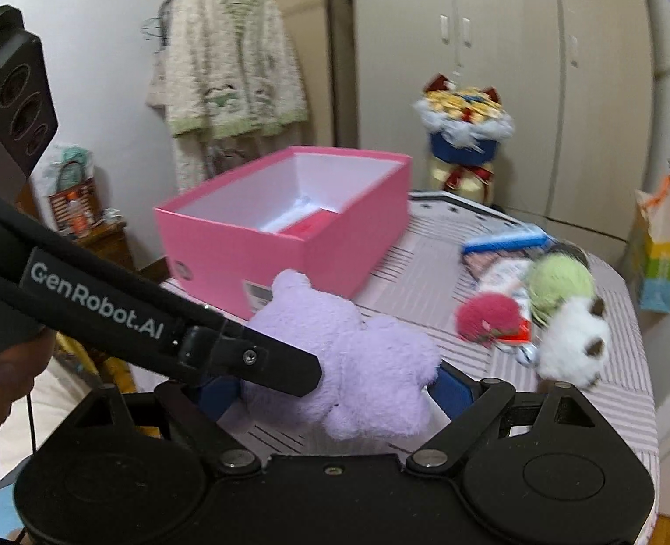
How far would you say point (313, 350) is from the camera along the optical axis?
5.11 inches

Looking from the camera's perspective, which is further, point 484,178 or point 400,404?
point 484,178

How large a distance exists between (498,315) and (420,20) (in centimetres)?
103.6

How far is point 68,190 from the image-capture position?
3.233 ft

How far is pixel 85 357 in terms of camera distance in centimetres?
84.1

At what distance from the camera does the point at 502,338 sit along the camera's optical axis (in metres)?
0.279

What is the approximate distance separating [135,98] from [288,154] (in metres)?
1.300

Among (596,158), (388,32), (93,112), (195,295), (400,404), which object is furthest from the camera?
(93,112)

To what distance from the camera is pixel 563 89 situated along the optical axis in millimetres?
712

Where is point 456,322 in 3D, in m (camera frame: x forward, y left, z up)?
(0.301, -0.119, -0.047)

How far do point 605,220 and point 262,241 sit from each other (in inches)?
45.64

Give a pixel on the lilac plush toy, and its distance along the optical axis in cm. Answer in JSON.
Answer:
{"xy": [358, 363], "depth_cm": 12.5}

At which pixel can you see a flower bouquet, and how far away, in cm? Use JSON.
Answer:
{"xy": [463, 131], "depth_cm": 71.6}

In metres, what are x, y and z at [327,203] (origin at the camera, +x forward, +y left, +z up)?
(0.549, 0.013, 0.118)

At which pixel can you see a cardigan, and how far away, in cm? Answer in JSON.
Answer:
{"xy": [227, 74], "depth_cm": 93.7}

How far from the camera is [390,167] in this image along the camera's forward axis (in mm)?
459

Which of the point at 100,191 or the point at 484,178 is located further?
the point at 100,191

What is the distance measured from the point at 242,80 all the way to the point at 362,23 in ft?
1.549

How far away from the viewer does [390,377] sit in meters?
0.121

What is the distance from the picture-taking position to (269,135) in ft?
3.920
